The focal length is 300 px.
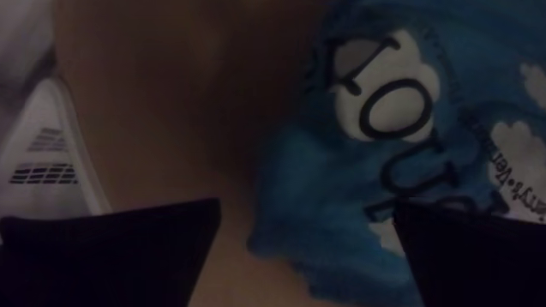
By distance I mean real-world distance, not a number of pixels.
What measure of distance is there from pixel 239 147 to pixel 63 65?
0.807ft

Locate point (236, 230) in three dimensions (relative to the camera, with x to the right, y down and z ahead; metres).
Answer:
(-0.029, 0.059, 0.220)

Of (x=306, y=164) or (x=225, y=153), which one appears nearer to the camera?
(x=306, y=164)

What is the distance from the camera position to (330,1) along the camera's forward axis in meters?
0.191

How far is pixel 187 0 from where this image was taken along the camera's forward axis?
0.222 meters

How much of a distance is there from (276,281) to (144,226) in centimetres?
17.3

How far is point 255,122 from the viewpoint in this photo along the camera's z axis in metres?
0.211

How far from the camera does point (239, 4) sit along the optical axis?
8.25 inches

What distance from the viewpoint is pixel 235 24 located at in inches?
8.31

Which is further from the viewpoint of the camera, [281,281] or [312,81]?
[281,281]

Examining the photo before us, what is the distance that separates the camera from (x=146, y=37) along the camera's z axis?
234mm

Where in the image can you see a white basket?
(43, 152)

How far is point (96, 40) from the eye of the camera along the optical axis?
252mm

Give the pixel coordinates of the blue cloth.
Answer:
(465, 93)

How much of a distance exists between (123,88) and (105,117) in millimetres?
34

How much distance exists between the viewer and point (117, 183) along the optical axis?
250mm

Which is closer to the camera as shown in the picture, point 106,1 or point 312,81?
point 312,81

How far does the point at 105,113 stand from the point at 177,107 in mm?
88

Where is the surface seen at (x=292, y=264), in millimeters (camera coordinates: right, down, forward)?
(13, 83, 210)
